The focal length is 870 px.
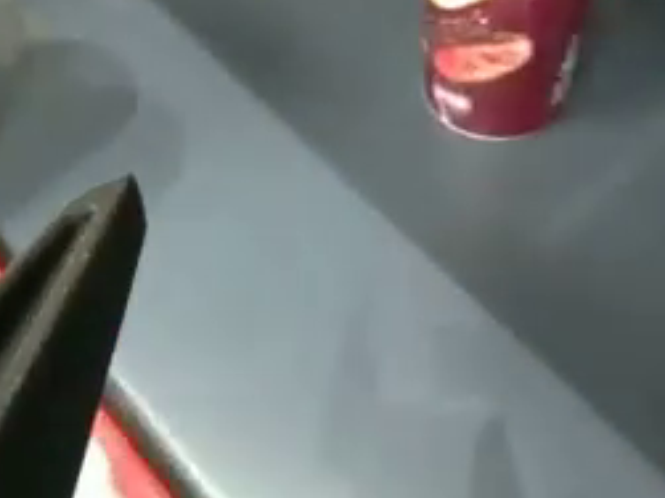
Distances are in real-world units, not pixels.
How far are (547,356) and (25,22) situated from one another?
0.977 feet

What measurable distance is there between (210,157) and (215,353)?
0.093m

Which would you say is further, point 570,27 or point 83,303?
point 570,27

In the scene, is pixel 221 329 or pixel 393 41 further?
pixel 393 41

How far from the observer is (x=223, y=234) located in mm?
363

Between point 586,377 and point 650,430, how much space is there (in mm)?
29

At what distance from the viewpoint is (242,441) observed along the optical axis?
12.51 inches

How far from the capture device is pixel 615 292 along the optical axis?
0.332 metres

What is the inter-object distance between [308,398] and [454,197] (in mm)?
104

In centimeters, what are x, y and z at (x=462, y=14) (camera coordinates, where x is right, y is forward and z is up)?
(4.9, 32.0, 8.8)

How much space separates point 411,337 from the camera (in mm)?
332

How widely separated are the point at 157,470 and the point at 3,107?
18.9 cm

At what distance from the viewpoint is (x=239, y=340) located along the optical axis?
338 mm

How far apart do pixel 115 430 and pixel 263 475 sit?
0.199 ft

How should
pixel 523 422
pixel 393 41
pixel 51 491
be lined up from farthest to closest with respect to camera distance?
pixel 393 41
pixel 523 422
pixel 51 491

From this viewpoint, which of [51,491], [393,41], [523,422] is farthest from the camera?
[393,41]

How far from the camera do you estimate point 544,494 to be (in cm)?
29.7

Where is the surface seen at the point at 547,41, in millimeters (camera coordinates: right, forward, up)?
(82, 323, 79)

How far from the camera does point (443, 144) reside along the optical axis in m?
0.376

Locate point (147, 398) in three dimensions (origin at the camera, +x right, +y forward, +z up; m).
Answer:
(-0.067, 0.329, -0.055)

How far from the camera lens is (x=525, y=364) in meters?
0.322

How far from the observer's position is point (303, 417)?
0.320m

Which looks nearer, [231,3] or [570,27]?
[570,27]
